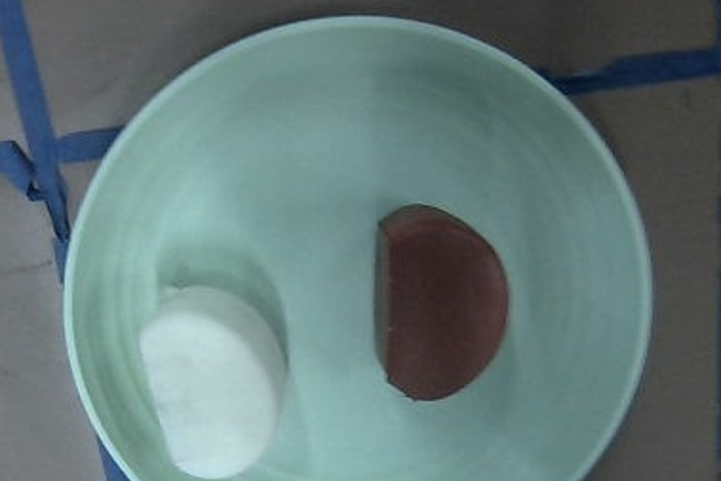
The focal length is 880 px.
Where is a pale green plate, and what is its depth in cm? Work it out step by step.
Location: (253, 177)
Endpoints: (65, 298), (649, 298)
Apparent size = 649 - 65 = 584 px
True size: about 19.6 cm
Distance from the camera = focal length * true size / apparent size = 880 * 19.6 / 584 = 29.5 cm
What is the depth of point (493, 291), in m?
0.280
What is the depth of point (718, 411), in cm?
34.2
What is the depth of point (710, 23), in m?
0.295
